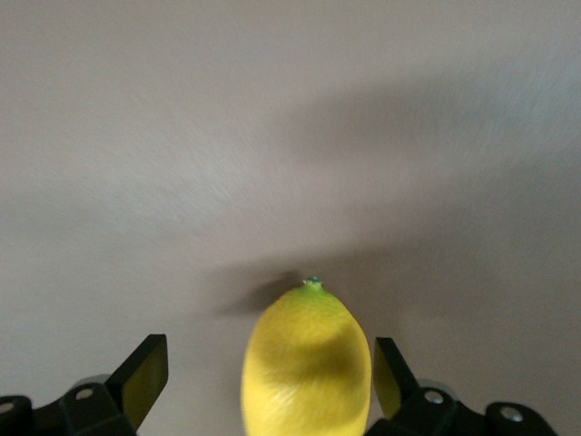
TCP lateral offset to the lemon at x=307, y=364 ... Right 1.6 centimetres
